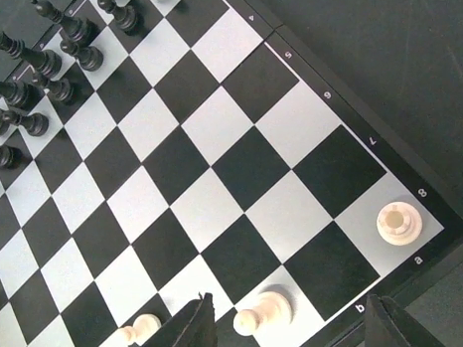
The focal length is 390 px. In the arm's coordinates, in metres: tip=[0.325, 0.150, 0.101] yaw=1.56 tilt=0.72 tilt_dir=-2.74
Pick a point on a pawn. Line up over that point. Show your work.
Pawn: pixel (270, 311)
Where the gripper would land: (349, 294)
Error right in the picture ≈ -0.033 m
Error up in the picture ≈ -0.007 m
Picture right, in the arm's axes = (cos(yaw), sin(yaw)) = (cos(1.56), sin(1.56)) = (0.011, 1.000)
Picture up, in the arm's axes = (-sin(yaw), cos(yaw)) = (-1.000, 0.011)
Move = error right × picture right + error up × picture up = -0.033 × (0.011, 1.000) + (-0.007) × (-1.000, 0.011) = (0.007, -0.033) m
New position = tip + move = (0.325, 0.150) + (0.007, -0.033) = (0.332, 0.117) m
Distance to move = √(0.007² + (-0.033)²) = 0.034 m
Lined up to begin with (within 0.02 m)? 0.034 ≥ 0.02, so no
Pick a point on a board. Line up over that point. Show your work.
Board: pixel (214, 164)
Where the gripper would land: (349, 294)
Error right in the picture ≈ -0.068 m
Error up in the picture ≈ 0.063 m
Picture right, in the arm's axes = (cos(yaw), sin(yaw)) = (cos(1.56), sin(1.56)) = (0.011, 1.000)
Picture up, in the arm's axes = (-sin(yaw), cos(yaw)) = (-1.000, 0.011)
Move = error right × picture right + error up × picture up = -0.068 × (0.011, 1.000) + 0.063 × (-1.000, 0.011) = (-0.064, -0.067) m
New position = tip + move = (0.325, 0.150) + (-0.064, -0.067) = (0.261, 0.083) m
Distance to move = √((-0.064)² + (-0.067)²) = 0.093 m
Lined up to begin with (within 0.02 m)? 0.093 ≥ 0.02, so no
